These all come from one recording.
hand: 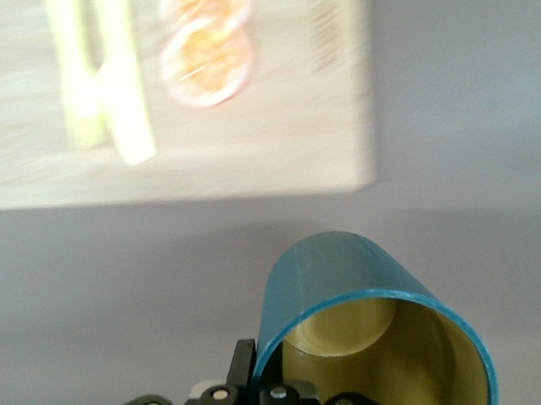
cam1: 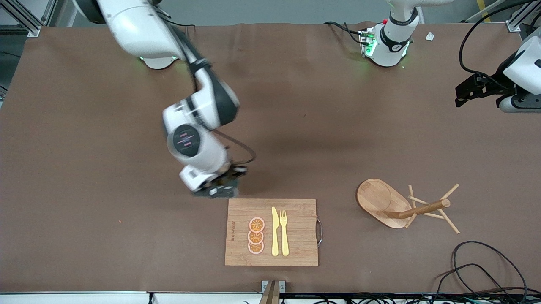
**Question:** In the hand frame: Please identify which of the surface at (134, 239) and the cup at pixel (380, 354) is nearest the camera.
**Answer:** the cup at pixel (380, 354)

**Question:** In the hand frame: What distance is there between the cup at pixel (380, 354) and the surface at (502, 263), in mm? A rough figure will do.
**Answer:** 152 millimeters

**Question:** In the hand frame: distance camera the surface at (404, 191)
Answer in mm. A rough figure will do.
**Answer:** 300 millimeters

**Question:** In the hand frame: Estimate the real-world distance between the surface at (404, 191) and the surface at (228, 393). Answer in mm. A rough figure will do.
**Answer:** 227 millimeters

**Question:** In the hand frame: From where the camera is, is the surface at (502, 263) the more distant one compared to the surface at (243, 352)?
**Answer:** yes

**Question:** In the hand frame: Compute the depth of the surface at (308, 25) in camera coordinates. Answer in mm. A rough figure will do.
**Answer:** 281 millimeters

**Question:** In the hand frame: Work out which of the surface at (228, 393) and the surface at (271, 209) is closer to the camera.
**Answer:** the surface at (228, 393)

